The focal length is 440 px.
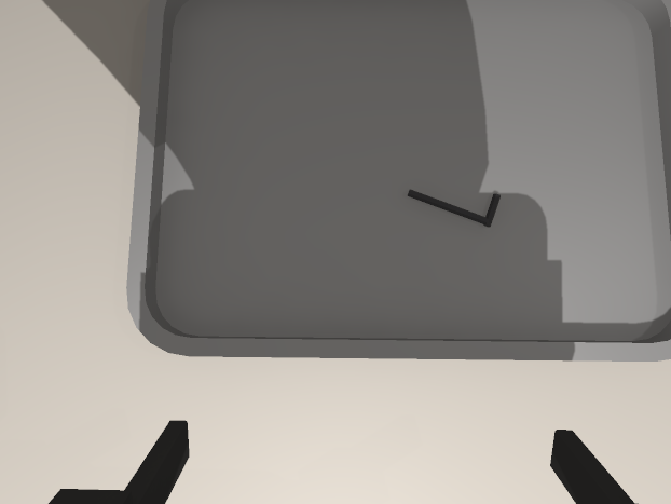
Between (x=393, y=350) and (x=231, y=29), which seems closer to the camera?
(x=393, y=350)

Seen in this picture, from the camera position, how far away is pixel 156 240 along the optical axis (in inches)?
6.83

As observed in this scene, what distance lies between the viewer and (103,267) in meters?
0.18

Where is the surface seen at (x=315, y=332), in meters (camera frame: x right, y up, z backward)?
(-0.008, -0.032, -0.171)

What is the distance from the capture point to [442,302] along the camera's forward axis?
17.3cm

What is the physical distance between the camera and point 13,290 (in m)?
0.17

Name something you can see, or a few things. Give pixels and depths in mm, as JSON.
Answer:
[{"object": "hex key", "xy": [457, 209], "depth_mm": 175}, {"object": "tray", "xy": [379, 114], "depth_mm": 183}]

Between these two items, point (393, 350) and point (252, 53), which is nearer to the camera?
point (393, 350)

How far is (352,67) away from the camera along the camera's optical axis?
186 millimetres

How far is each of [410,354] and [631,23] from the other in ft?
0.57

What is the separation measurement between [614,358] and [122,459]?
0.620 ft

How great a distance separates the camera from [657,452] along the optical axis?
16.9 cm

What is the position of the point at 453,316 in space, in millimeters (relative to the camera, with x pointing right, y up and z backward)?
(47, -26, -172)

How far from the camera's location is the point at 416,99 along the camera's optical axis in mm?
184

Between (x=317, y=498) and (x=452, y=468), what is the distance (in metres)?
0.05

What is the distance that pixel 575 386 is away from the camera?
172 millimetres

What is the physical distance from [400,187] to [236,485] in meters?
0.13
